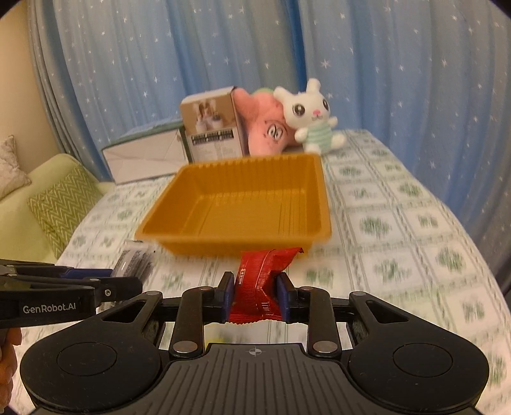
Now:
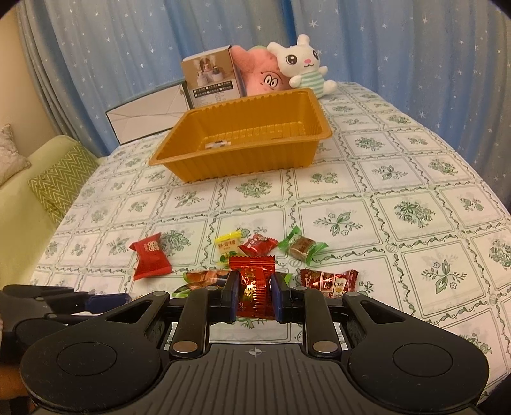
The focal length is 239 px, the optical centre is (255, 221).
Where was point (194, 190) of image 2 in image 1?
[182, 271]
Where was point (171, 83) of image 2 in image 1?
[169, 125]
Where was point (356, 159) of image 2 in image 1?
[357, 248]
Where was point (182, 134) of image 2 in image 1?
[173, 198]
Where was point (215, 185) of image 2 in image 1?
[203, 270]
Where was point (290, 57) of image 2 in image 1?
[297, 108]
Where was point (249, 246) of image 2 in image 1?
hidden
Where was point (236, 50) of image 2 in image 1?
[239, 95]
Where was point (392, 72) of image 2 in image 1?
[405, 119]
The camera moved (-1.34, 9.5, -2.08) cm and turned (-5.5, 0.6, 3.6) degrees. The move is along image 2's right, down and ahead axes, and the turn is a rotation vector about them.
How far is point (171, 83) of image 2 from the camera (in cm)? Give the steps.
Same point in image 1: (169, 125)
Lens distortion: too large to triangulate
Estimated depth ~ 55.7 cm
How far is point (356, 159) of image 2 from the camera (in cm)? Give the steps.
Same point in image 1: (357, 248)
Lens distortion: too large to triangulate
Estimated depth ~ 33.2 cm
